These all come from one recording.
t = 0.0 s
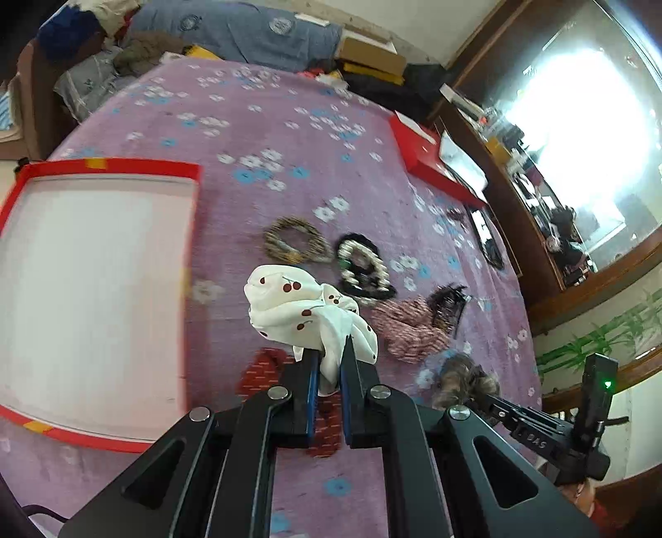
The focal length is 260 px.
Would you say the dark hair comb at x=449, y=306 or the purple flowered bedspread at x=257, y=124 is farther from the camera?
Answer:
purple flowered bedspread
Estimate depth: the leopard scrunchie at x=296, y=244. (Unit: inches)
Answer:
10.6
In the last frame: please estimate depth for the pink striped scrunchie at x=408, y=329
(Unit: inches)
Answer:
9.5
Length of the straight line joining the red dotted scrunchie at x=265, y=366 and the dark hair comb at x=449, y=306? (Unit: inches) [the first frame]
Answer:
8.7
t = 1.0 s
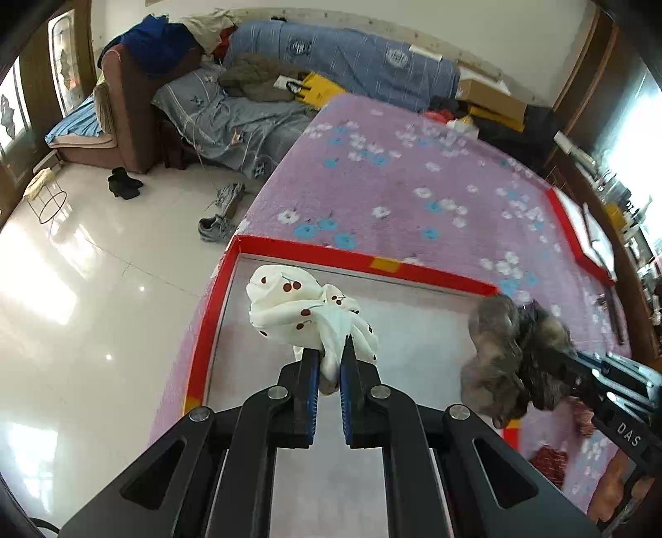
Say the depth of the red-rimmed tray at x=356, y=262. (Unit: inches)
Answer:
8.3
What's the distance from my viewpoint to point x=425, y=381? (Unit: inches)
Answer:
7.4
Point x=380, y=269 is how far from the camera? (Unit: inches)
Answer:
8.6
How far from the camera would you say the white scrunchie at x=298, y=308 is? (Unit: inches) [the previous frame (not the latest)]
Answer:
4.4
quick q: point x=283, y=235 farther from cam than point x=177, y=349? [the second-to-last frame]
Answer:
Yes.
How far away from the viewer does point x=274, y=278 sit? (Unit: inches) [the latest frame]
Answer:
4.4
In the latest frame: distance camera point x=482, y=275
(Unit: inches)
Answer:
10.8
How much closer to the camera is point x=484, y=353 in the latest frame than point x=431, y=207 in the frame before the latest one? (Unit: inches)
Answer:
12.0
